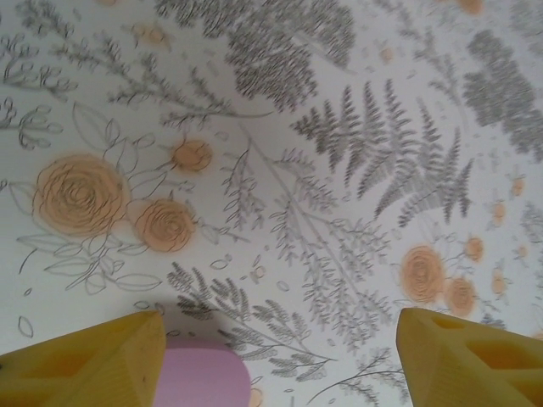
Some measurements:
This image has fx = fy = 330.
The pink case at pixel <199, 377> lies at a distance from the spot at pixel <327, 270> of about 9.5 cm.
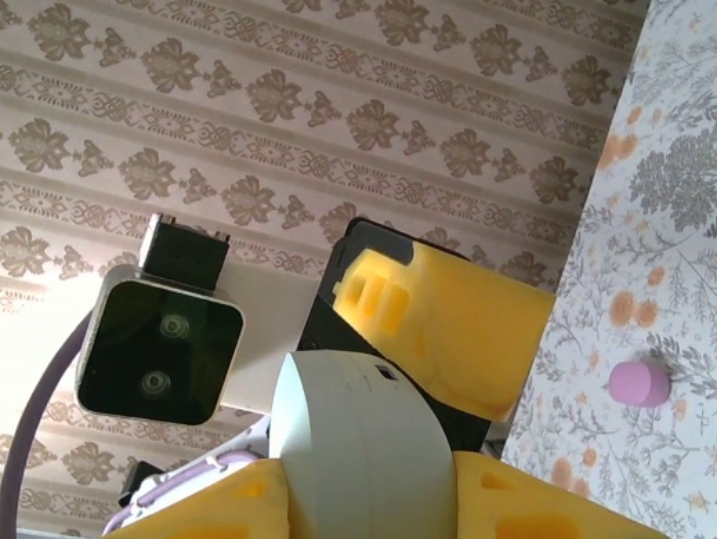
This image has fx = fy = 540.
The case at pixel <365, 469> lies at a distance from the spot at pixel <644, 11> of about 86.6 cm.
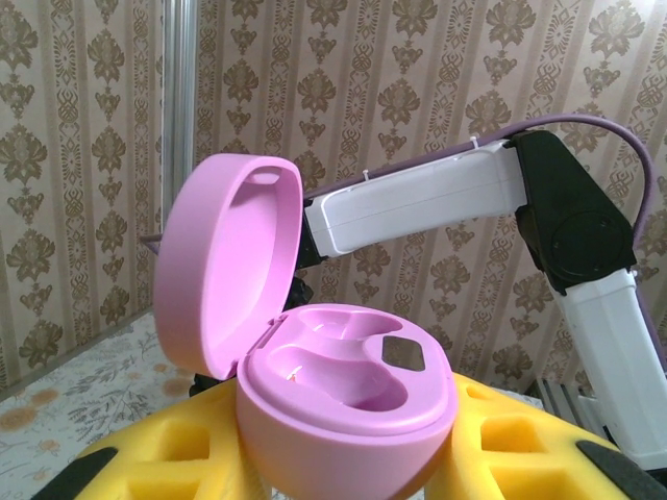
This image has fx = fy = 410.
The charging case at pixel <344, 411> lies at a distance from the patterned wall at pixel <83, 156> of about 67.4 cm.
